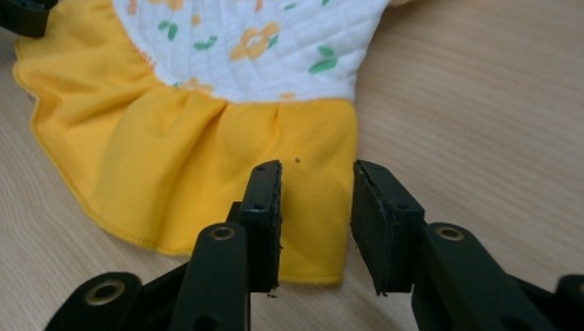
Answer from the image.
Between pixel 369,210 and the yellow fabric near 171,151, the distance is 3.4 in.
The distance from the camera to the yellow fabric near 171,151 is 4.9 in.
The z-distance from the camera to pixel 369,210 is 3.2 in.
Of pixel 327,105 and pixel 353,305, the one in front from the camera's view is pixel 353,305.
